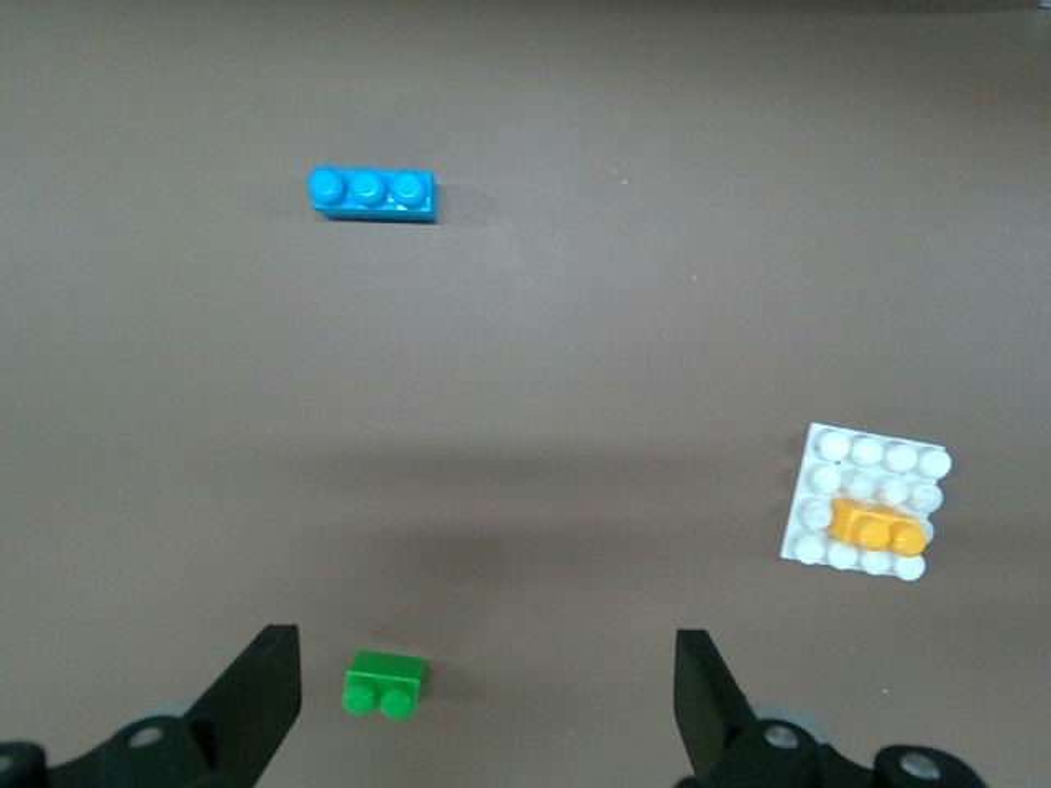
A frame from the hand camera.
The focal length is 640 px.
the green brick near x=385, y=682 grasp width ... 6.6 centimeters
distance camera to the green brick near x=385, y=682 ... 54.4 centimeters
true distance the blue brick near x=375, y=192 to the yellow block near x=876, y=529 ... 49.5 centimeters
